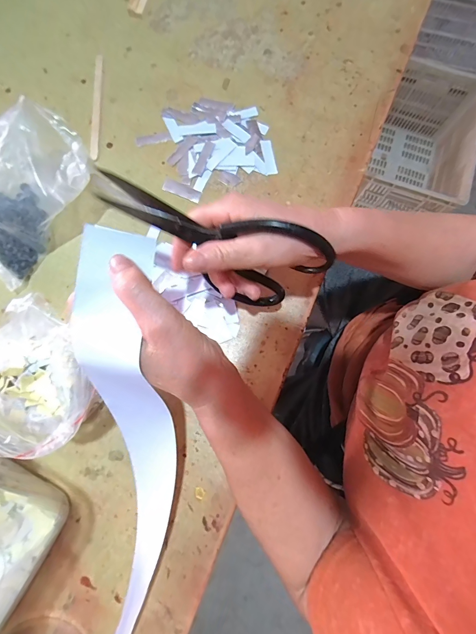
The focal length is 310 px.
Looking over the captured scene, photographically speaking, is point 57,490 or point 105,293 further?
point 57,490

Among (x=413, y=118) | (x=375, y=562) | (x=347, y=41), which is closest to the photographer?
(x=375, y=562)

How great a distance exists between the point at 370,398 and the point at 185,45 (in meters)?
0.495

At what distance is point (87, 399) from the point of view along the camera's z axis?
254 mm

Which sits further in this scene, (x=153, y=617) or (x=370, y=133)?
(x=370, y=133)

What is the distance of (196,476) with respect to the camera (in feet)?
1.040

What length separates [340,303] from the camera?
58.0 cm

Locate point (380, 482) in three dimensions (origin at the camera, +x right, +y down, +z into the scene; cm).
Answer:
(11.4, 13.2, 25.7)

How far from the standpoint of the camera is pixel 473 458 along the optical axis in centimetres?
20.2

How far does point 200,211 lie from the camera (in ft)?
0.809

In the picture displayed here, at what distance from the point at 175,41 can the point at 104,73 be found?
104mm

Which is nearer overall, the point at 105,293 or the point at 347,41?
the point at 105,293

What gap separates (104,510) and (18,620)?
0.111m

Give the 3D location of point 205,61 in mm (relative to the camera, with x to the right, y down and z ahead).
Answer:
(-43, -341, 405)

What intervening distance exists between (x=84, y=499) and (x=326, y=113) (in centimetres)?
51.5

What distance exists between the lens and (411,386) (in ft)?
0.911

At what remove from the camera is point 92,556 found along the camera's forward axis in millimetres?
304

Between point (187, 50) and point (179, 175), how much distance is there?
0.185m

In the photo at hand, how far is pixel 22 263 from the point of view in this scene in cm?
34.0

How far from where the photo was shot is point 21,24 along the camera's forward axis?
1.344 feet

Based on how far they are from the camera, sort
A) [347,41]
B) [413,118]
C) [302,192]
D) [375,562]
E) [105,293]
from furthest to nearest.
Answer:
1. [413,118]
2. [347,41]
3. [302,192]
4. [375,562]
5. [105,293]

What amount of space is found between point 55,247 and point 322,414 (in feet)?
1.329

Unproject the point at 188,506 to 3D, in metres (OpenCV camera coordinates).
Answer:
(-0.048, 0.184, 0.313)
